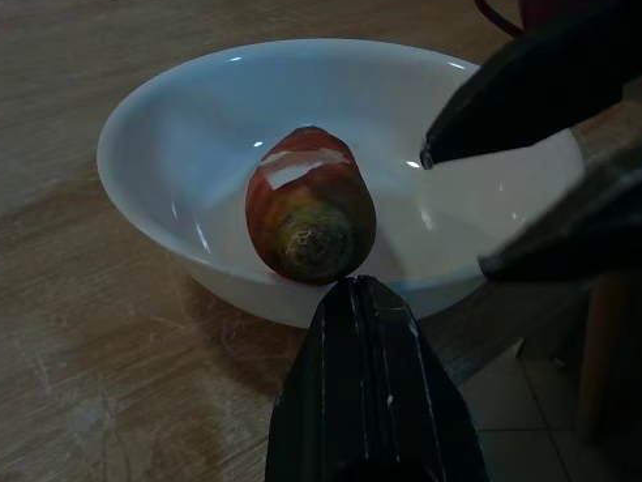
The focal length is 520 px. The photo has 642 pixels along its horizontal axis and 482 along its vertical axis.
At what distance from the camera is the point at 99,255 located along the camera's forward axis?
195 millimetres

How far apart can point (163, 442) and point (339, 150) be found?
92 millimetres

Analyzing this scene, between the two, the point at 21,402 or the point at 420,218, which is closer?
the point at 21,402

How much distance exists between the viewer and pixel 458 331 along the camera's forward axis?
0.177m

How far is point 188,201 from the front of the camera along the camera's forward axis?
0.200 m

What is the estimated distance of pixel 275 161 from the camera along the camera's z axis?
118 mm

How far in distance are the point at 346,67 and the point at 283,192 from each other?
0.433 ft

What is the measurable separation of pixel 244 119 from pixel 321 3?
25.8 centimetres

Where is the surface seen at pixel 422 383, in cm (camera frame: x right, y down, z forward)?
(1.4, 2.0, 7.2)

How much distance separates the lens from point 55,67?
0.325 meters

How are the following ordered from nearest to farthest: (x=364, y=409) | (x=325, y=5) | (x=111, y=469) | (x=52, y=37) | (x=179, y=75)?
(x=364, y=409), (x=111, y=469), (x=179, y=75), (x=52, y=37), (x=325, y=5)

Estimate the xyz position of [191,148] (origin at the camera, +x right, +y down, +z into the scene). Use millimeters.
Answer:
(-52, -37, 206)

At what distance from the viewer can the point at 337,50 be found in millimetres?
223

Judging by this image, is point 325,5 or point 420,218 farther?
point 325,5

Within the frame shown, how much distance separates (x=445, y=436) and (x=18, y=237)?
19.3 cm

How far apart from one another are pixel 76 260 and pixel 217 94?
0.086 metres

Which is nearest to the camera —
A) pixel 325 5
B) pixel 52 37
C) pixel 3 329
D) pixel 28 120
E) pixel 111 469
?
pixel 111 469

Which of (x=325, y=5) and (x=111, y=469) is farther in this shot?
(x=325, y=5)

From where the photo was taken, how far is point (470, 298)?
0.186 metres

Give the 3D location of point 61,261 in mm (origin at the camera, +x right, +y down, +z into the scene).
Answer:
(-97, 8, 192)

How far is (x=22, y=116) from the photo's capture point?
27.4 centimetres

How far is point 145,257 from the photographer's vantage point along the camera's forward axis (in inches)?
7.69

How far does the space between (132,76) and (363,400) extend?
0.984 ft
